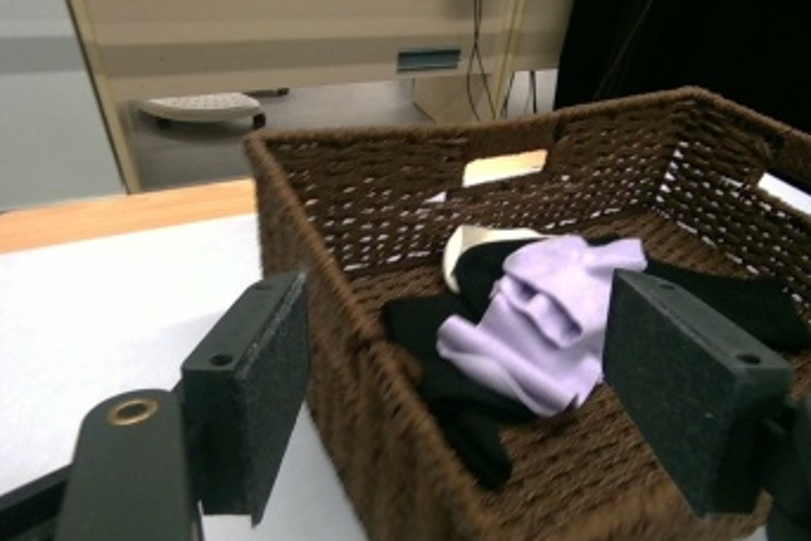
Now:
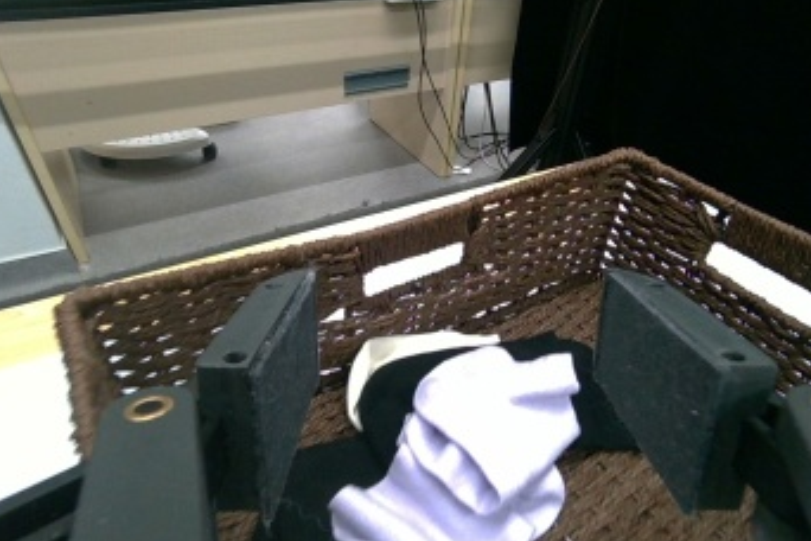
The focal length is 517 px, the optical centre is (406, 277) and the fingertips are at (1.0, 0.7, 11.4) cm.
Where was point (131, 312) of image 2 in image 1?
[293, 157]
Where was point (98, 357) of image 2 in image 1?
[286, 184]
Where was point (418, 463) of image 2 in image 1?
[512, 306]
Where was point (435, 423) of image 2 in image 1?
[525, 280]
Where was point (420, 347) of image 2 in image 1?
[504, 236]
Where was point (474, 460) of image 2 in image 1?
[561, 306]
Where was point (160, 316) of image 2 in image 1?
[311, 167]
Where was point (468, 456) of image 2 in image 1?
[555, 302]
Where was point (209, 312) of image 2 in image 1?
[346, 171]
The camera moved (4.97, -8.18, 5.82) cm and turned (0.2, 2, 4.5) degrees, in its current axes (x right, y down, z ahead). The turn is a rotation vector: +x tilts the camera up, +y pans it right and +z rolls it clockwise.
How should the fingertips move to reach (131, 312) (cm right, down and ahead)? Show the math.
Same point in image 1: (293, 157)
Lens distortion: small
With the camera's turn undone = (293, 157) rotated by (-0.2, -2, -4.5) degrees = (265, 168)
Parallax in y = 168 − 312 = -144 px
Pixels from centre = 168 − 277 = -109 px
Depth = (focal length × move down − pixels from centre × move ahead) / parallax = (517 × (-8.18) − (-109) × 5.82) / (-144) = (-4229.06 − (-634.38)) / (-144) = -3594.68 / (-144) = 25.0 cm
Right of the camera = (x − centre x) × depth / focal length = (131 − 406) × 25.0 / 517 = -13.3 cm
Down from the camera = (y − centre y) × depth / focal length = (312 − 277) × 25.0 / 517 = 1.7 cm
Offset = (right, down, depth) − fingertips = (-13.3, 1.7, 25.0) − (1.0, 0.7, 11.4) = (-14.3, 1.0, 13.6) cm
Is that point where the fingertips would close? no
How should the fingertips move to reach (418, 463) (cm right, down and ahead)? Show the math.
Same point in image 1: (512, 306)
Lens distortion: small
With the camera's turn undone = (512, 306) rotated by (-0.2, -2, -4.5) degrees = (495, 300)
Parallax in y = 300 − 463 = -163 px
Pixels from centre = 300 − 277 = 23 px
Depth = (focal length × move down − pixels from centre × move ahead) / parallax = (517 × (-8.18) − 23 × 5.82) / (-163) = (-4229.06 − 133.86) / (-163) = -4362.92 / (-163) = 26.8 cm
Right of the camera = (x − centre x) × depth / focal length = (418 − 406) × 26.8 / 517 = 0.6 cm
Down from the camera = (y − centre y) × depth / focal length = (463 − 277) × 26.8 / 517 = 9.6 cm
Offset = (right, down, depth) − fingertips = (0.6, 9.6, 26.8) − (1.0, 0.7, 11.4) = (-0.4, 8.9, 15.4) cm
Is that point where the fingertips would close? no
